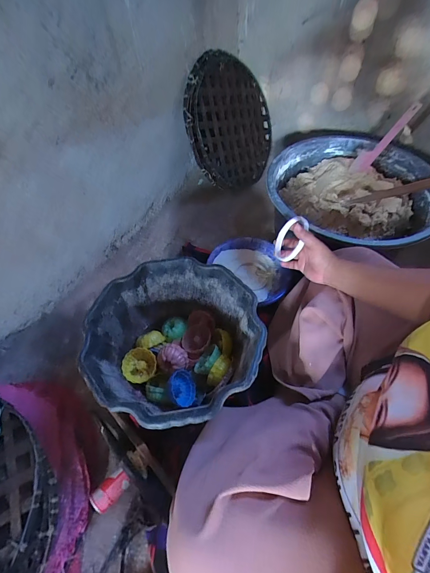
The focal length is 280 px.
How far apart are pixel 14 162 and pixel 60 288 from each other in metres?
0.294

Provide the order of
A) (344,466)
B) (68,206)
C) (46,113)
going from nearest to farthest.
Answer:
(344,466) → (46,113) → (68,206)

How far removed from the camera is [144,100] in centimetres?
66.9

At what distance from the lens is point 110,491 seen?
45.3cm

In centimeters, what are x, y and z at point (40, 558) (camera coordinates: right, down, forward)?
(-25.3, 39.3, 41.1)

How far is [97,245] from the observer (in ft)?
2.410

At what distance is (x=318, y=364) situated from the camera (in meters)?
0.490

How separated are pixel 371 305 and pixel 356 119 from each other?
64.8 cm

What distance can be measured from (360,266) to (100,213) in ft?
1.953

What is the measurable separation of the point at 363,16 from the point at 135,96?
0.554 metres

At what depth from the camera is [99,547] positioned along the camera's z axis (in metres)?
0.460

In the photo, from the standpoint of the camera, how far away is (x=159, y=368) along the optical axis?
1.725ft

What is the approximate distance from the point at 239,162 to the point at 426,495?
2.924ft

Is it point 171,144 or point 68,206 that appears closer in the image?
point 68,206

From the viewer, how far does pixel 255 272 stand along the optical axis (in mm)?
746

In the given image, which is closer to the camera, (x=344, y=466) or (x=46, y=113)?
(x=344, y=466)

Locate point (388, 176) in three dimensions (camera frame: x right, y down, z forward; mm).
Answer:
(467, -298, 767)

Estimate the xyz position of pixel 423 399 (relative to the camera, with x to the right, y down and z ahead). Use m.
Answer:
(0.186, 0.101, 0.254)

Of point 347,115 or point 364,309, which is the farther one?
point 347,115

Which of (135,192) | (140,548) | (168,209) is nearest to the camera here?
(140,548)

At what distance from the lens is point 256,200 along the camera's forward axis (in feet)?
2.980

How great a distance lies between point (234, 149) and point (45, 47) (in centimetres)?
53.8

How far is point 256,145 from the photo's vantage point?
0.969 metres
